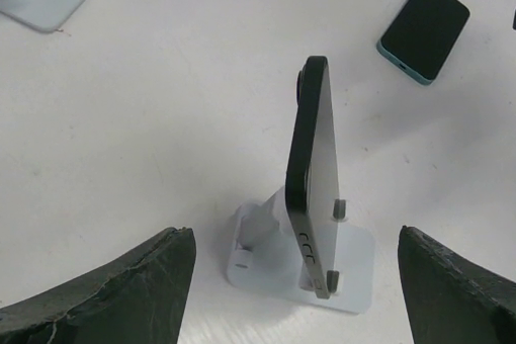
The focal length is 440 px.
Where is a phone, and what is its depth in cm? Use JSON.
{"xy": [420, 36], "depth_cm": 45.9}
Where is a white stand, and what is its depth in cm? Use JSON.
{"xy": [267, 273], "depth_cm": 30.5}
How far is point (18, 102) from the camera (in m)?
0.30
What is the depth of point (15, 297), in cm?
25.1
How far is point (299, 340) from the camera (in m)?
0.30
